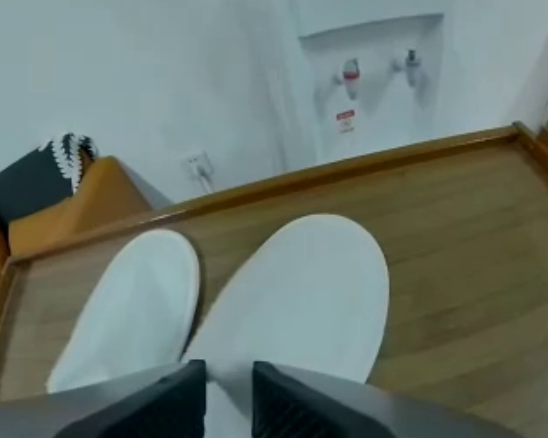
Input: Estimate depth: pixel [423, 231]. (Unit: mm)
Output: It's about 191 mm away.
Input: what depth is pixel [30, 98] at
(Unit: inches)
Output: The camera is 21.1 in from pixel [30, 98].
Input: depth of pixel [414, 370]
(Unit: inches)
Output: It's 5.5 in away.
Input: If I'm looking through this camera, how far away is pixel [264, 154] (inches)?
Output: Roughly 32.5 in.
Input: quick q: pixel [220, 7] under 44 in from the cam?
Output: yes
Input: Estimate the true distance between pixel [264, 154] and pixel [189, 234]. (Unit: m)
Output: Just about 0.634 m.
